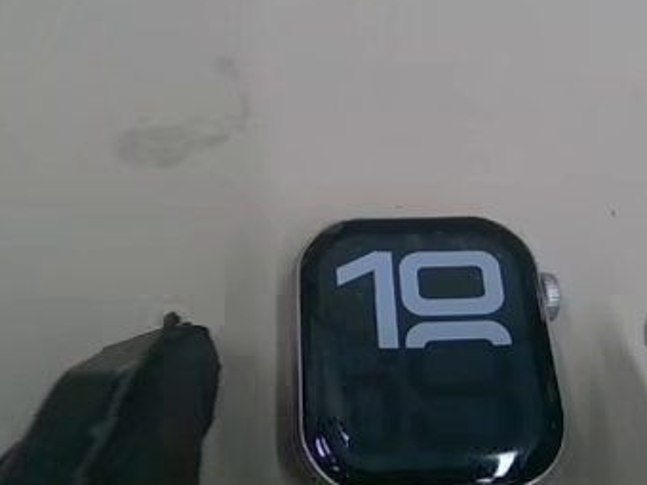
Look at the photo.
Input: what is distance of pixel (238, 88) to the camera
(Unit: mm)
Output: It's about 127 mm away.
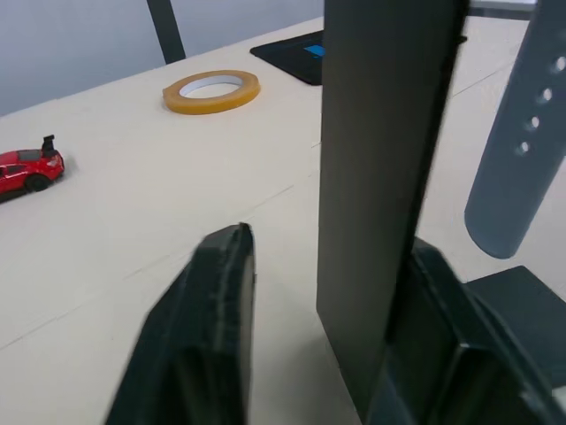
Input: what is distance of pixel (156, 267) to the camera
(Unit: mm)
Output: It's about 206 mm away.
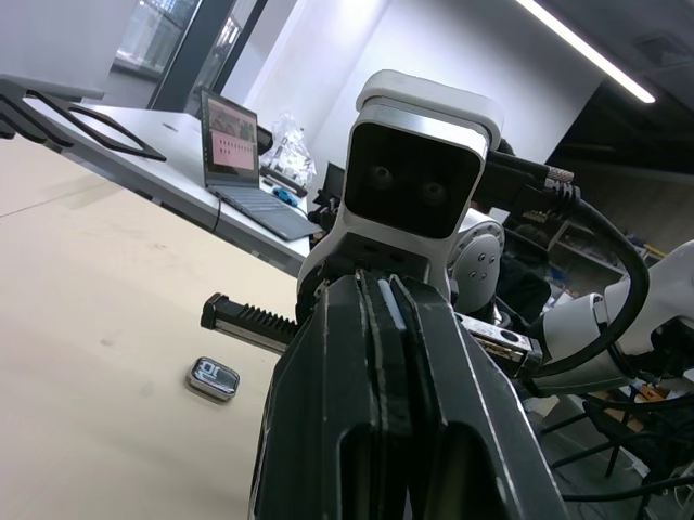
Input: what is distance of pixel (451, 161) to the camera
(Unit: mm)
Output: It's about 121 mm away.
